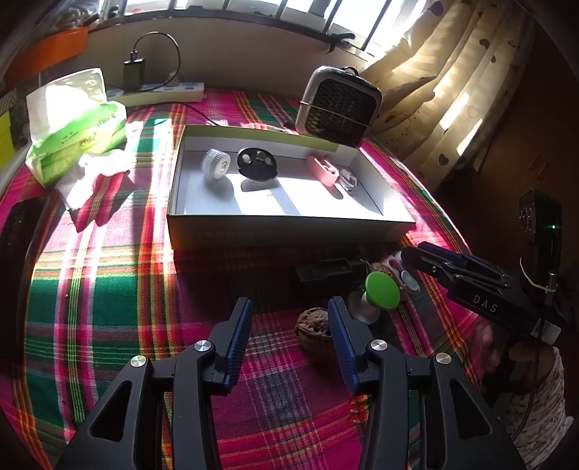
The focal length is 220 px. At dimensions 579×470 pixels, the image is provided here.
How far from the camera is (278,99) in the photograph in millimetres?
471

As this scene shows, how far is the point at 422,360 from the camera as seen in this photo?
0.223ft

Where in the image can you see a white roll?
(215, 163)

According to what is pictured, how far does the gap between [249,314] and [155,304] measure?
0.07 metres

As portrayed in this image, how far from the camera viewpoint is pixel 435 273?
16.3 centimetres

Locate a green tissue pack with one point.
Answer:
(76, 123)

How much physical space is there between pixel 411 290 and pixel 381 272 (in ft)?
0.12

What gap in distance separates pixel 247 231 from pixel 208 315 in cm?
6.4

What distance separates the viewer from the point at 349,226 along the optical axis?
0.19 m

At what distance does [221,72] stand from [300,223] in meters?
0.54

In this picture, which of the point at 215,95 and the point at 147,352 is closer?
the point at 147,352

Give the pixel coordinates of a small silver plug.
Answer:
(347, 179)

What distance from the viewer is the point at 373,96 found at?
264 mm

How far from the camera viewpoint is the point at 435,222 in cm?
32.6

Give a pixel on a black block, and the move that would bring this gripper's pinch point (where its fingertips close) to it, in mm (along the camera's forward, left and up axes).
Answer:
(326,269), offset (30, -27, 17)

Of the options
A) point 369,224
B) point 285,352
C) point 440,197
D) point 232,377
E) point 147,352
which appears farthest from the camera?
point 440,197

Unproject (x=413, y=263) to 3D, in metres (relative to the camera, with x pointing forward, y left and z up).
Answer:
(0.184, -0.115, -0.017)

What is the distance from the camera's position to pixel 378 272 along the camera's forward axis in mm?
164

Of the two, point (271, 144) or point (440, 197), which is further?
point (440, 197)

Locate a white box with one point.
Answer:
(290, 221)

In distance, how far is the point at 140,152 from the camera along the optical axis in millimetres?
206

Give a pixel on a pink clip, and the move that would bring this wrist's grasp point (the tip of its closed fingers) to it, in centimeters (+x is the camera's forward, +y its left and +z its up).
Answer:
(322, 170), offset (12.8, -4.1, 12.6)

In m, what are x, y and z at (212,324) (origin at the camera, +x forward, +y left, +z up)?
(0.132, 0.050, -0.051)
